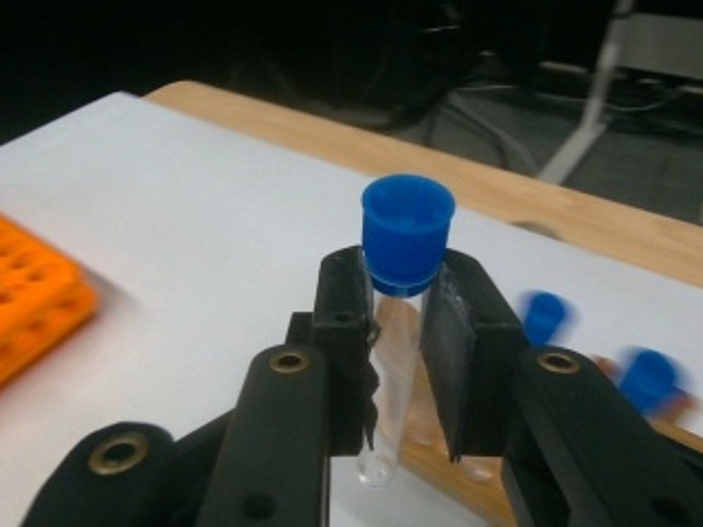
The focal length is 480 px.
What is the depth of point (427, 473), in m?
0.234
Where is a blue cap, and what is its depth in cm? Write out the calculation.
Location: (409, 205)
Edge pixels: (408, 174), (408, 295)
Apparent size = 295 - 174 = 121 px
True size: about 2.1 cm
Distance from the camera = focal length * true size / apparent size = 480 * 2.1 / 121 = 8.3 cm
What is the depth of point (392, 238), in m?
0.075
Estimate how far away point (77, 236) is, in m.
0.411
